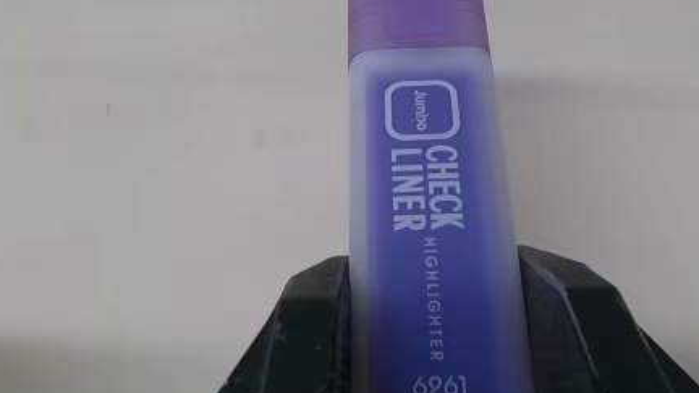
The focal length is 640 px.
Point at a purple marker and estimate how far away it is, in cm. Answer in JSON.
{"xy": [426, 321], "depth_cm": 8.4}
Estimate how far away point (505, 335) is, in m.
0.083
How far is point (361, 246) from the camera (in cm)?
9.1
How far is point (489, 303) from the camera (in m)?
0.085
